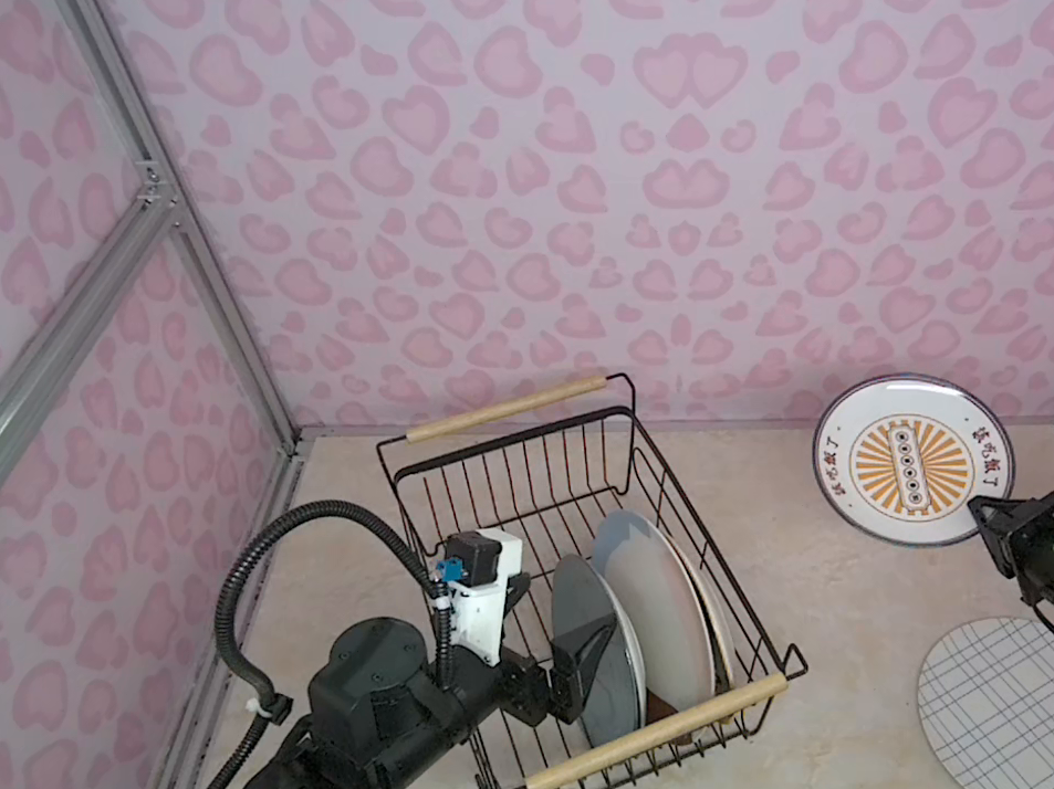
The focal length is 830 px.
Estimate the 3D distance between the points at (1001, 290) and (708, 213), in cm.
41.0
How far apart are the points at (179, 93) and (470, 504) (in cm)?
55.1
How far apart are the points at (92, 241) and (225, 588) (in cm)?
61.0
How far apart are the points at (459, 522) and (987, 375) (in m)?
0.784
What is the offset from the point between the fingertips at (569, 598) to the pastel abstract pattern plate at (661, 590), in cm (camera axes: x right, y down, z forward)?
8.0, 0.9, 13.4
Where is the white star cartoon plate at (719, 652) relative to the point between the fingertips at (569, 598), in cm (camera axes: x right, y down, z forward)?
13.4, 6.4, 10.5
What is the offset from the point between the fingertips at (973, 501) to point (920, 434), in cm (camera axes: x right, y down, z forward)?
-3.9, -6.9, 4.1
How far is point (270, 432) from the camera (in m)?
1.226
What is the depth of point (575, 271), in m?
1.066
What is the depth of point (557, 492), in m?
1.115
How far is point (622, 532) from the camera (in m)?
0.866
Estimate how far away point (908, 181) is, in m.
0.981
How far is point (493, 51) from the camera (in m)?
0.868
